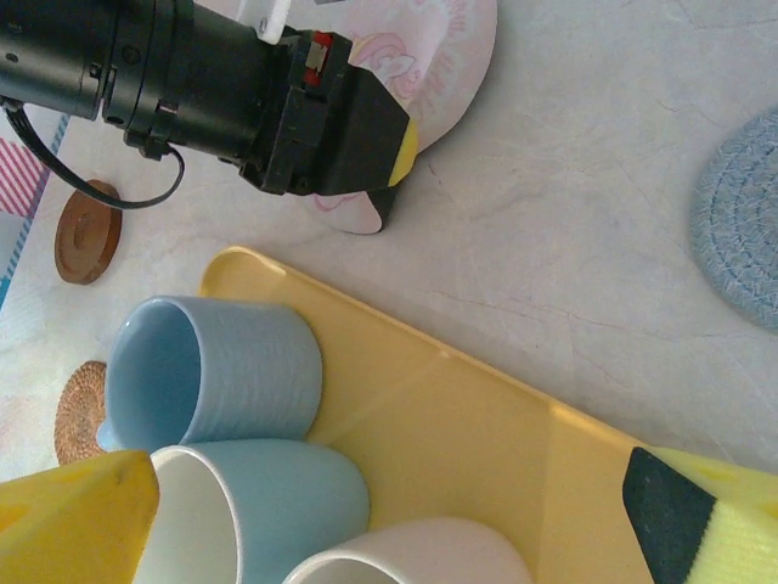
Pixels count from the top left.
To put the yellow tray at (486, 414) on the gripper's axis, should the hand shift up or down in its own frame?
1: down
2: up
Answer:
1
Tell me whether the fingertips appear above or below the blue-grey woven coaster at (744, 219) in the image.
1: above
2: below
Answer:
2
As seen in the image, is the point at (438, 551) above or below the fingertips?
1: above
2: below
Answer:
2
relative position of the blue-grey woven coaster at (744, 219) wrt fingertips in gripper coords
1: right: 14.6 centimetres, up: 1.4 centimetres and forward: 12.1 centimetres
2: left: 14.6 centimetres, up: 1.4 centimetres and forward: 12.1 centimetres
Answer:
1
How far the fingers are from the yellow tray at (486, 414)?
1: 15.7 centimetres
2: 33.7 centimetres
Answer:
1
